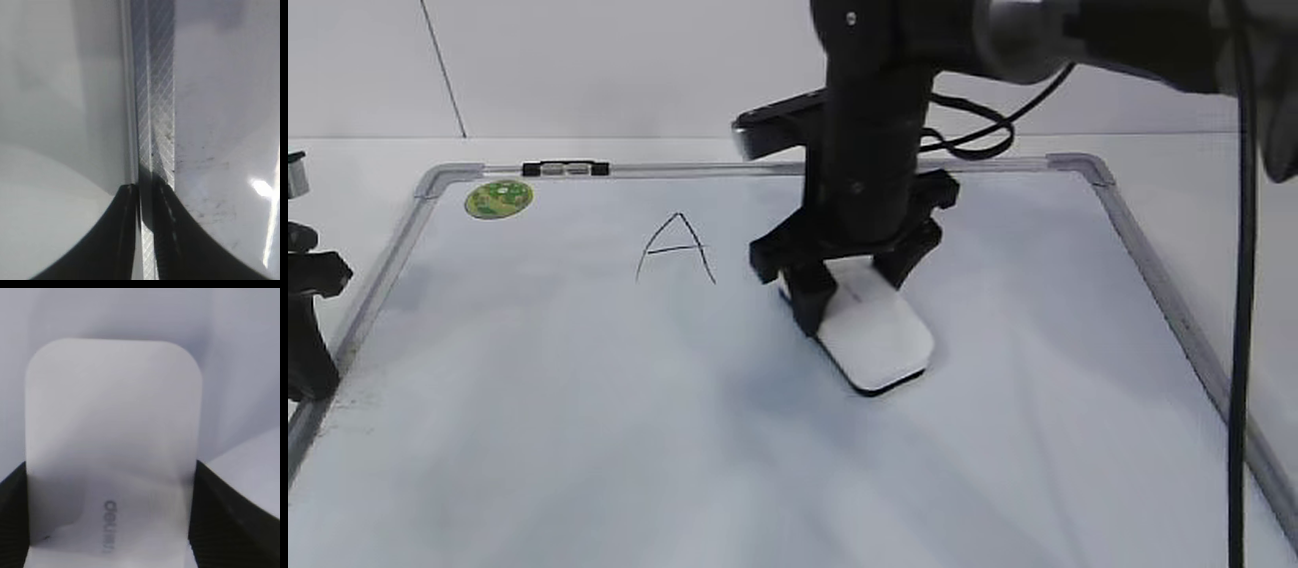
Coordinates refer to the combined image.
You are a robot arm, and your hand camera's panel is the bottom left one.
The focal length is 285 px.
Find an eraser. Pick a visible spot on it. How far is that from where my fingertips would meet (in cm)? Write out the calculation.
Where the fingertips would meet: at (109, 477), depth ≈ 12.1 cm
Eraser: at (111, 416), depth ≈ 9.5 cm
Forward = object depth - fingertip depth = 9.5 - 12.1 = -2.6 cm
Right of the fingertips ≈ 0.1 cm
Down from the fingertips ≈ -2.6 cm
Straight-line distance = sqrt(forward^2 + right^2 + down^2) = sqrt((-2.6)^2 + 0.1^2 + (-2.6)^2) = 3.7 cm
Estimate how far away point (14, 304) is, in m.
0.127
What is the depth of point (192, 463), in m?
0.099
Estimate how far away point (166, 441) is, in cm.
9.7
